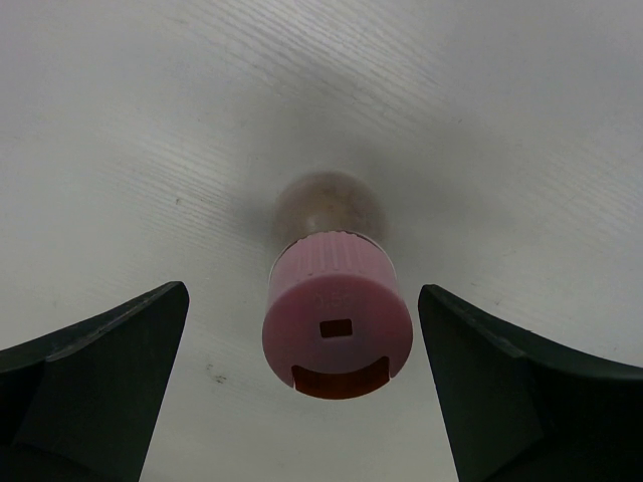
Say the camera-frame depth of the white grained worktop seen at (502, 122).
197 mm
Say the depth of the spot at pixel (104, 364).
93 mm
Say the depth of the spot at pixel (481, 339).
93 mm
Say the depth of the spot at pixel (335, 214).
211 mm
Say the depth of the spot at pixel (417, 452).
281 mm
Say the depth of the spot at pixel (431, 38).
183 mm
